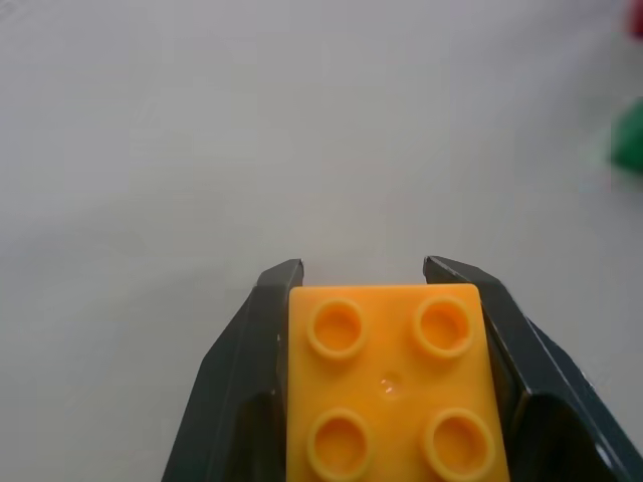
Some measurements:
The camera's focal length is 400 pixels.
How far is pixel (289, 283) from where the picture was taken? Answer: 8.0 cm.
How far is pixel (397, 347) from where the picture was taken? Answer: 6.7 cm.
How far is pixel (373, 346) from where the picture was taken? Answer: 6.7 cm.
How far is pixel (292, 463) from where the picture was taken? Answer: 6.1 cm.
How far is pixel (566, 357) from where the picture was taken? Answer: 6.2 cm.
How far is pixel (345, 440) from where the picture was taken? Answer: 6.0 cm.
